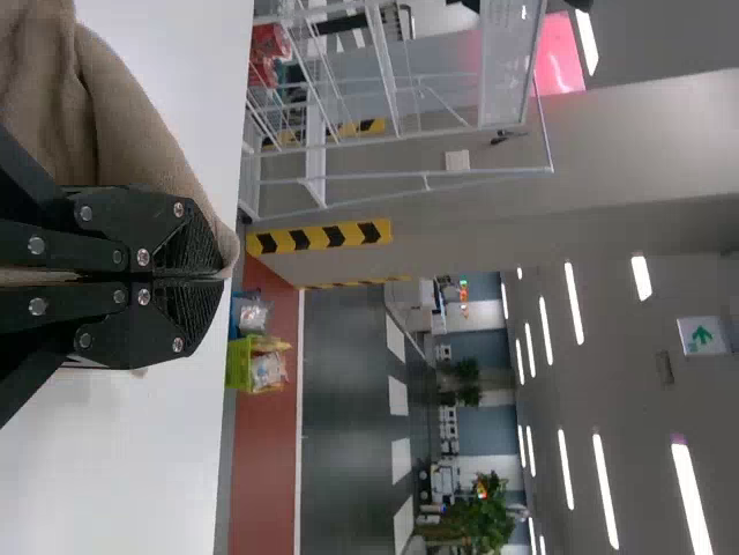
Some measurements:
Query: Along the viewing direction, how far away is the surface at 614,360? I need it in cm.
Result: 486 cm
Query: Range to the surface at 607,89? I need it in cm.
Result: 231 cm
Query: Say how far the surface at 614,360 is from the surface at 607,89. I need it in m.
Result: 3.46 m
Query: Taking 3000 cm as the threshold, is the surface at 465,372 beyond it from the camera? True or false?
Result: false
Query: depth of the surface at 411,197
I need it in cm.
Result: 234 cm
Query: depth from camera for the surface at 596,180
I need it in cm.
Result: 216 cm
